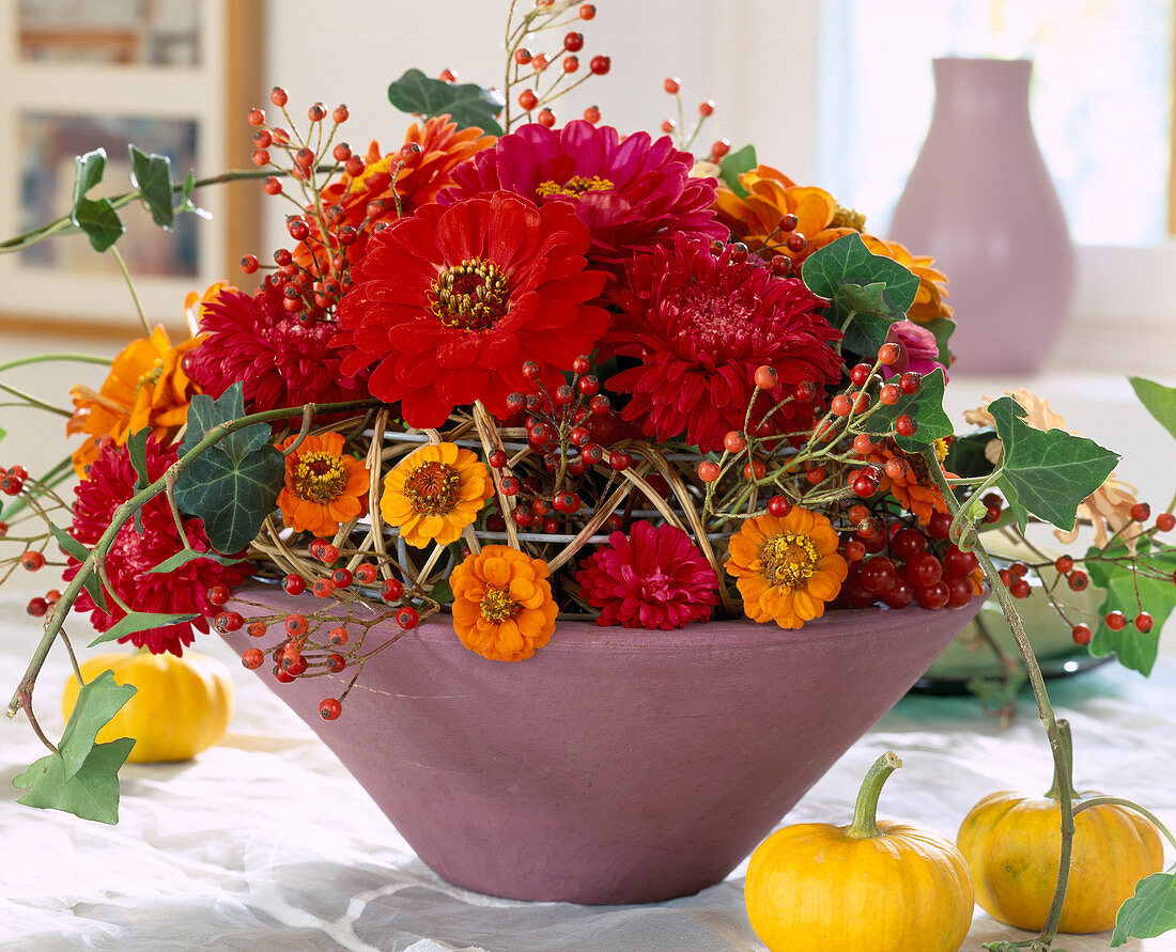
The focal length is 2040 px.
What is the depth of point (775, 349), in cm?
74.0
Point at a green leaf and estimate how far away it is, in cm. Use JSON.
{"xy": [230, 472], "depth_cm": 77.7}
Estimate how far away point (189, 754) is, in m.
1.047
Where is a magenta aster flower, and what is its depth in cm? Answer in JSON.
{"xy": [598, 185], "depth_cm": 79.4}
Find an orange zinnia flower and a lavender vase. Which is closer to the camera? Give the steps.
Orange zinnia flower: pixel (134, 398), depth ≈ 88.4 cm
Lavender vase: pixel (608, 742), depth ≈ 76.9 cm
Depths: 76.9 < 88.4
Closer to the camera: lavender vase
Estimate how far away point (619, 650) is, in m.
0.738
